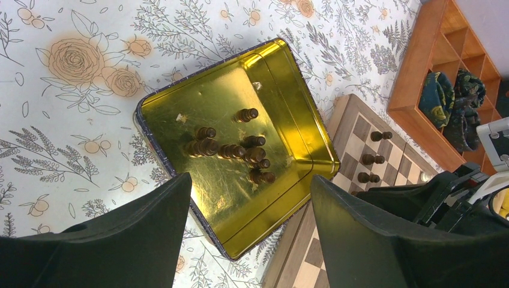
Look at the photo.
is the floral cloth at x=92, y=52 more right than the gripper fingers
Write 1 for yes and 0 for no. 0
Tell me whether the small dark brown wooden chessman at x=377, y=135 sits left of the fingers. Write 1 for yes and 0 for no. 0
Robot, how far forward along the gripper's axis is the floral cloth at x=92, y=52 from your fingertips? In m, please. ~0.133 m
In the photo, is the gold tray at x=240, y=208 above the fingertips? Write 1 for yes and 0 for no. 0
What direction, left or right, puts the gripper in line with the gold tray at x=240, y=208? left
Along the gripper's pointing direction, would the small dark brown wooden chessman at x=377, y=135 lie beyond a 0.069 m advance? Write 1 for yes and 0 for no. 1
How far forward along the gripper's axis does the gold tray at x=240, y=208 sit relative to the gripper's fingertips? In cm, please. ~5.4 cm
